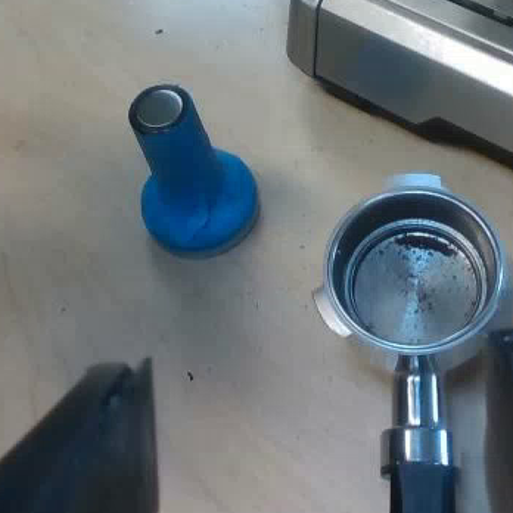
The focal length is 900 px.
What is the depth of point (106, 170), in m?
0.417
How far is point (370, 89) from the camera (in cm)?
38.9
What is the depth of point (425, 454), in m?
0.287
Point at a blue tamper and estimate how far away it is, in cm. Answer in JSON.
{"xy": [201, 192], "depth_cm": 36.6}
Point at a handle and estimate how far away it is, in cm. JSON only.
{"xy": [423, 487], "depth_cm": 28.3}
